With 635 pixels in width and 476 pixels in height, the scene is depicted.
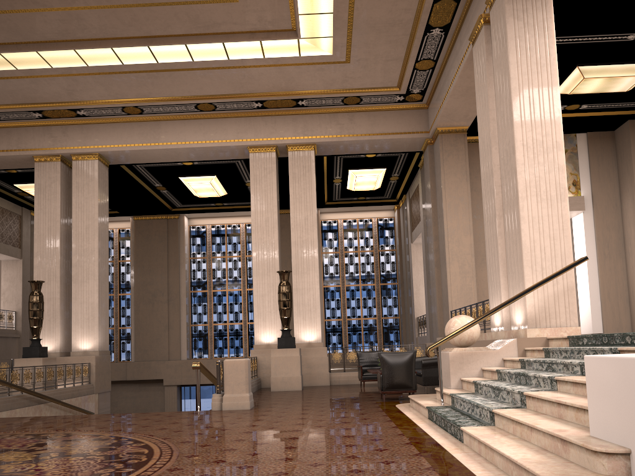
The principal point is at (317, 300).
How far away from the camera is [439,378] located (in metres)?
6.96

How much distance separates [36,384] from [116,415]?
16.9ft

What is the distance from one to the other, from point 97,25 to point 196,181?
267 inches

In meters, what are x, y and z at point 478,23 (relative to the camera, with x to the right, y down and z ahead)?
(2.73, -4.70, 9.27)

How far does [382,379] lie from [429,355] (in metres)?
2.31

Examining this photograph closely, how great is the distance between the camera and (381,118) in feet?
47.2

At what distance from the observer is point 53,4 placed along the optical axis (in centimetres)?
1007

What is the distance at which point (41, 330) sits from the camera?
1425 centimetres

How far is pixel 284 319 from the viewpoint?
12.8m

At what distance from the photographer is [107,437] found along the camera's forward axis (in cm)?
633

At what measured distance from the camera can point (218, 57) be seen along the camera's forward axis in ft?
39.0

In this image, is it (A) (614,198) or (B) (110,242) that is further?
(B) (110,242)

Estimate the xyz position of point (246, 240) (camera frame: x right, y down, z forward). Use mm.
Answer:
(-2836, -2419, 21825)

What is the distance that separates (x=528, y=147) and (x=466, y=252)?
18.9ft

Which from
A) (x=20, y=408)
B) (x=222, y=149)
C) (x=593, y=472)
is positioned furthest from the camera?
(x=222, y=149)

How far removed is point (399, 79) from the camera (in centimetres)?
1314

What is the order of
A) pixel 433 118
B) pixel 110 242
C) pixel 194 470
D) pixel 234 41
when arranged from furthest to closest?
pixel 110 242 → pixel 433 118 → pixel 234 41 → pixel 194 470

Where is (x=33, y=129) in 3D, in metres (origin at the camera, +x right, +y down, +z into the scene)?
(-7.58, -4.55, 14.56)

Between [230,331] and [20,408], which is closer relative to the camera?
[20,408]

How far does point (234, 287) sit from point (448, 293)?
34.5ft

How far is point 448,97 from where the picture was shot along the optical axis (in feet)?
39.6

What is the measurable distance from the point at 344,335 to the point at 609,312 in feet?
32.3

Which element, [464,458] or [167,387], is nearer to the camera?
[464,458]
